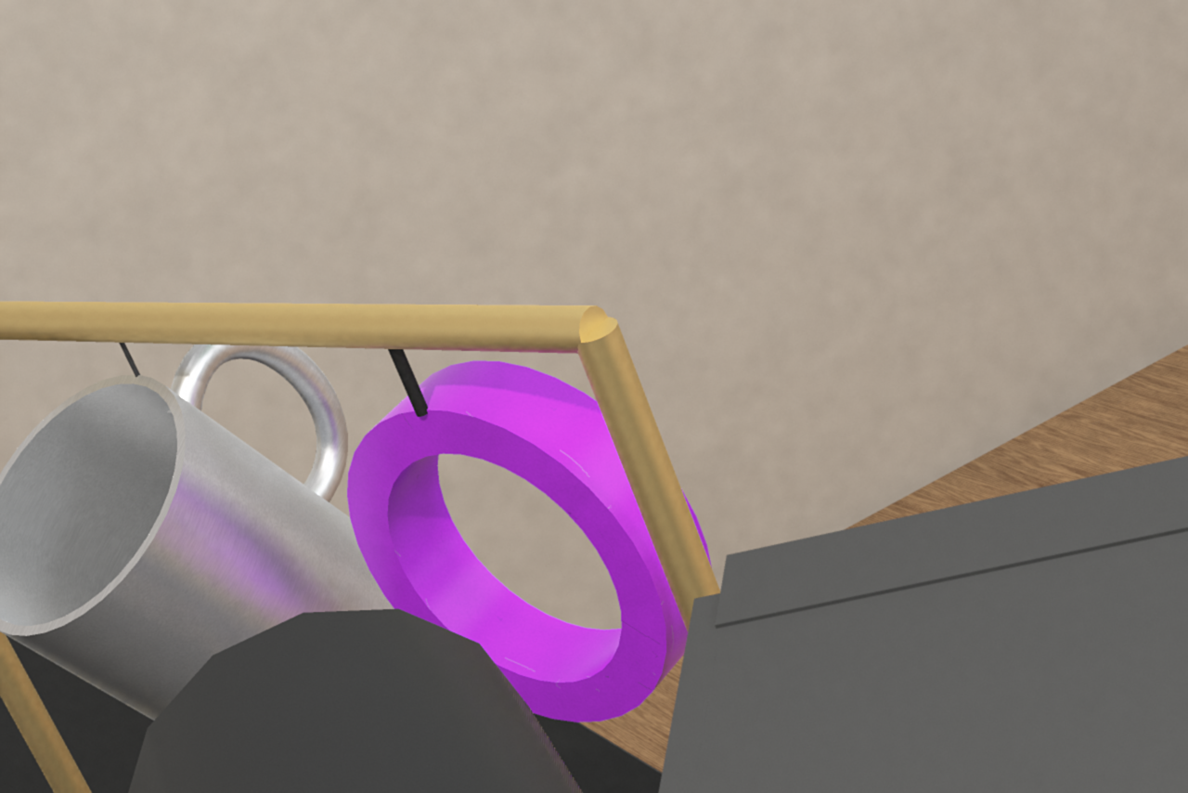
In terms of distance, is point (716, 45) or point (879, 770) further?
point (716, 45)

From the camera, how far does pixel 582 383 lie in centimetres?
284.0

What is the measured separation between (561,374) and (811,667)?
2558 mm

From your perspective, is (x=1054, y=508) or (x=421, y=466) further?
(x=421, y=466)

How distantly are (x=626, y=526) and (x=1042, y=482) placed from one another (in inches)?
95.27

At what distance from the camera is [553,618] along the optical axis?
695 mm

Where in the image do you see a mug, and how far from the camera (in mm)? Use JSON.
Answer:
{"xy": [202, 543], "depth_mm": 672}

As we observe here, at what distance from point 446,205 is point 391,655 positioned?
230.7cm

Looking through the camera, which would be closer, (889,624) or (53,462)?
(889,624)

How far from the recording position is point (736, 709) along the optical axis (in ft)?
0.877

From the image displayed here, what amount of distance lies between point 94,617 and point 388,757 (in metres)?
0.297

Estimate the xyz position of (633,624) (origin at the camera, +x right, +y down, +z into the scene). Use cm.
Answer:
(1.0, 6.0, 63.7)

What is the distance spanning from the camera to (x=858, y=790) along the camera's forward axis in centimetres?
24.8

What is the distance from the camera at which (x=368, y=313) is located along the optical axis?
622 millimetres

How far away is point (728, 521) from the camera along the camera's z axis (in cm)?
297.2

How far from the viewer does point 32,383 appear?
8.527 ft

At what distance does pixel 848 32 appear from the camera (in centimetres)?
282.3

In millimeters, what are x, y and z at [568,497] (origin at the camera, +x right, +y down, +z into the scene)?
(-7, 26, 623)
